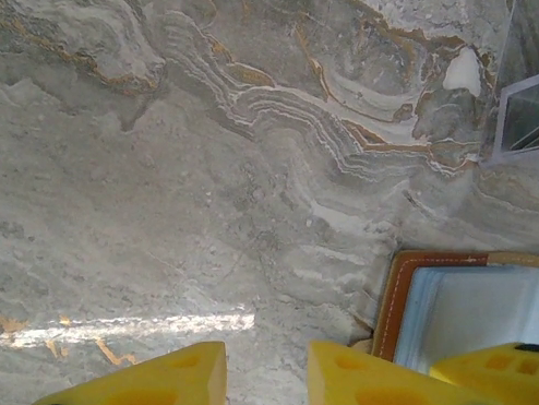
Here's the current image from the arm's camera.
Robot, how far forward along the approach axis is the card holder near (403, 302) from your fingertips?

About 8.0 cm

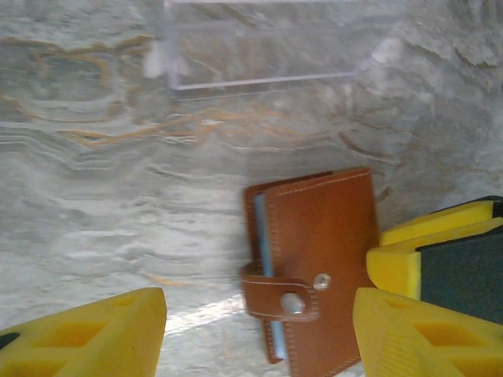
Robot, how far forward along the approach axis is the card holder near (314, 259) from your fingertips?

About 5.5 cm

